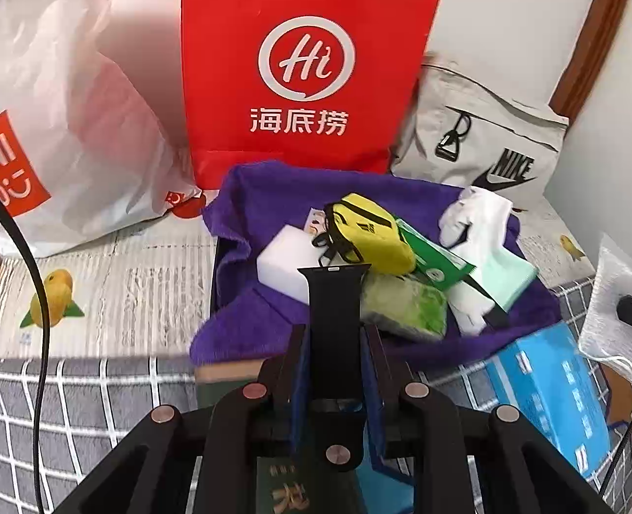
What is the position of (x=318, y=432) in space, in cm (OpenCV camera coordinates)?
(0.0, 7.2, 10.9)

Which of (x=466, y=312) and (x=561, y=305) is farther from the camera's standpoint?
(x=561, y=305)

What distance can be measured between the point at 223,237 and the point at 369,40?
217 mm

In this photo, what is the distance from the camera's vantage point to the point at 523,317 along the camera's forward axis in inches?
10.65

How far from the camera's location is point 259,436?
0.067 metres

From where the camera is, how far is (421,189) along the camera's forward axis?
345 millimetres

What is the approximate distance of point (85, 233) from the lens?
0.226m

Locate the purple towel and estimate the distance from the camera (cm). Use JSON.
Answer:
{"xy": [260, 210], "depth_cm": 30.8}

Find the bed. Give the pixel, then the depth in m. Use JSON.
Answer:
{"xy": [108, 299], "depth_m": 0.226}

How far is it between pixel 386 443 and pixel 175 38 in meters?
0.423

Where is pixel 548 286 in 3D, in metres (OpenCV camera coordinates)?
(0.324, 0.042, 0.328)

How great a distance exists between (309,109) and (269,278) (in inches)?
6.52

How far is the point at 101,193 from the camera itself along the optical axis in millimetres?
210

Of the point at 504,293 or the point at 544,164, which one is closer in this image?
the point at 504,293

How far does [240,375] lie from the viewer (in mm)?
154

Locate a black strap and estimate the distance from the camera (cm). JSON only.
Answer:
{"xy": [335, 308], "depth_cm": 12.8}

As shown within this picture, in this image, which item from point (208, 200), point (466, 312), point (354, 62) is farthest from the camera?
point (208, 200)

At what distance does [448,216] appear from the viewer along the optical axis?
30.8 cm

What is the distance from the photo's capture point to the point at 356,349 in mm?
122

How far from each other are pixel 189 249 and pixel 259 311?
103 millimetres
